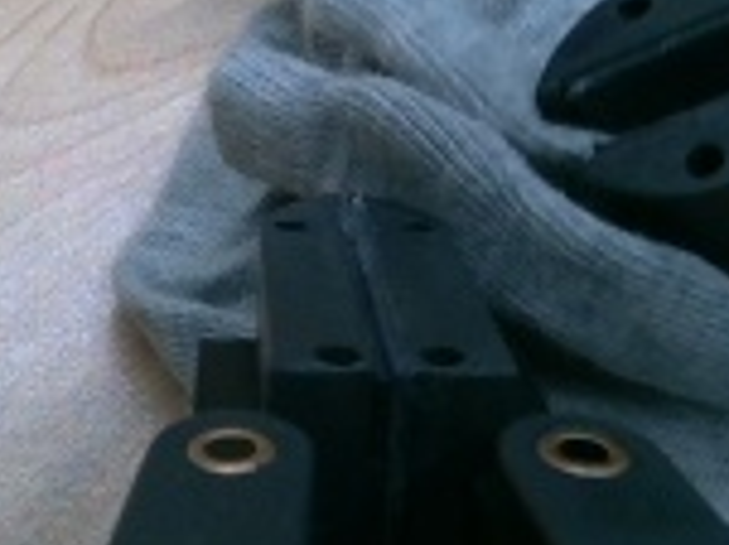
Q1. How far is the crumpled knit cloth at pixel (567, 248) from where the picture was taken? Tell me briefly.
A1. It's roughly 8.7 cm from the lens.

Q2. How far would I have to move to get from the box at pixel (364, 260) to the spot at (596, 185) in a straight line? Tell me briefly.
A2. I don't see the box anywhere in the frame.

